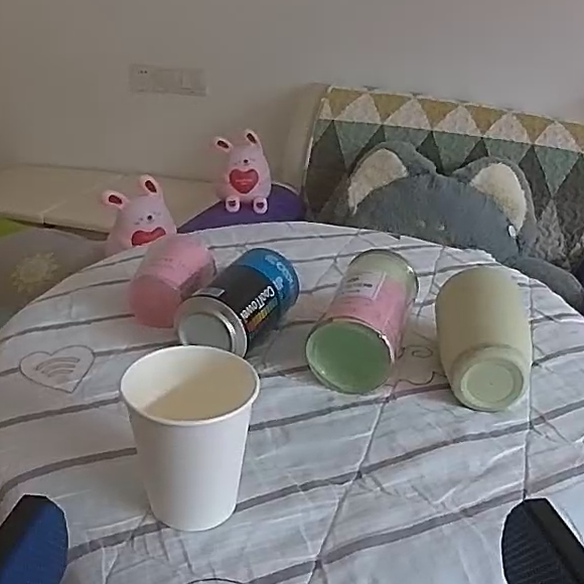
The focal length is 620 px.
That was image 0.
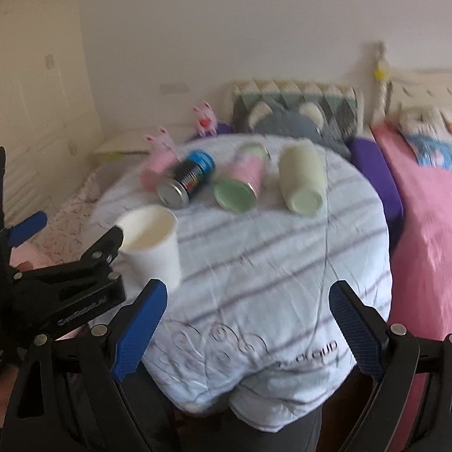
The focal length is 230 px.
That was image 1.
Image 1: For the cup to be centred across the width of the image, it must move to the left.
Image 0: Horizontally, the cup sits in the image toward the left.
